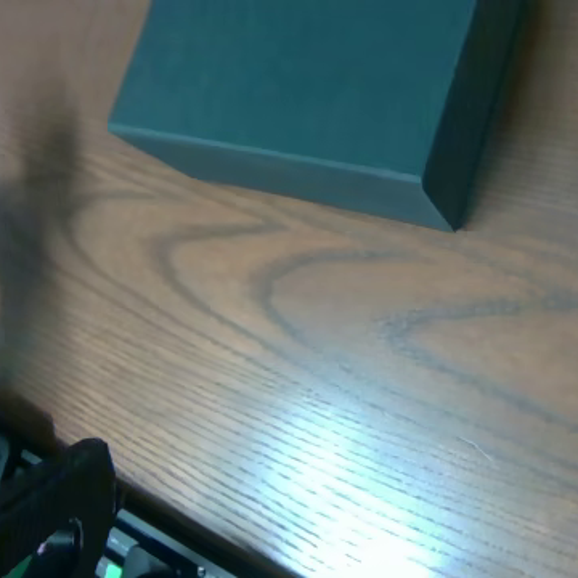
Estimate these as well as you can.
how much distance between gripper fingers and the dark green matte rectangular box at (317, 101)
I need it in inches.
7.8 in, roughly.
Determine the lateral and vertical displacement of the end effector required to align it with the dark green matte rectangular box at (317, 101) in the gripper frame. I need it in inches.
Move 0.8 in to the left and 1.9 in up.
